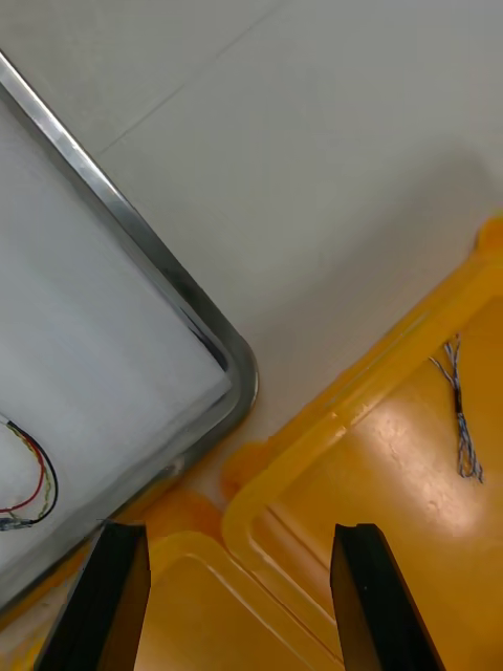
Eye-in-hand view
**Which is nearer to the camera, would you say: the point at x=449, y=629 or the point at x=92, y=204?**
Should be the point at x=92, y=204.

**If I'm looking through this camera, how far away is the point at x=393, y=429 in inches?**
The depth is 11.8 inches.

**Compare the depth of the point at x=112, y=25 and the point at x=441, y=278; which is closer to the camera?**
I'd say the point at x=112, y=25.

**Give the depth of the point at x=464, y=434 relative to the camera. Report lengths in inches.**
The camera is 12.1 inches from the point at x=464, y=434.

